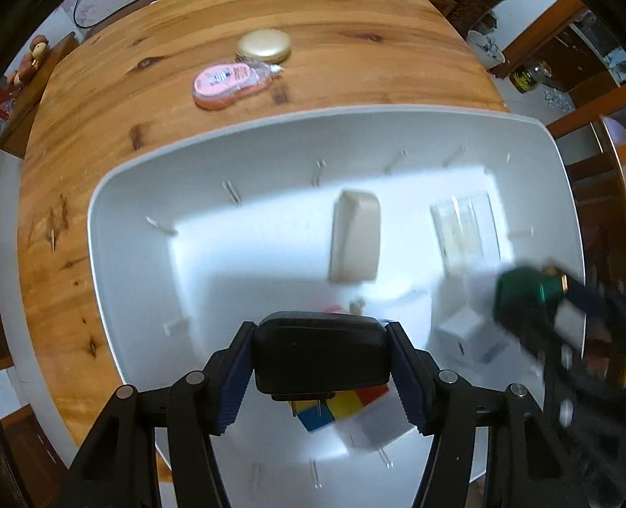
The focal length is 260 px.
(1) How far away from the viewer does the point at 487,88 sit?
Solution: roughly 8.3 in
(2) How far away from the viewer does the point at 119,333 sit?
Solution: roughly 3.5 in
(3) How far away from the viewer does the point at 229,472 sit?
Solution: roughly 5.0 in
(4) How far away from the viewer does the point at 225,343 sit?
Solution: roughly 6.6 in
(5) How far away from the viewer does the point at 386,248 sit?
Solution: roughly 7.1 in
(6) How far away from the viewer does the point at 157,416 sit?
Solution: roughly 2.3 in
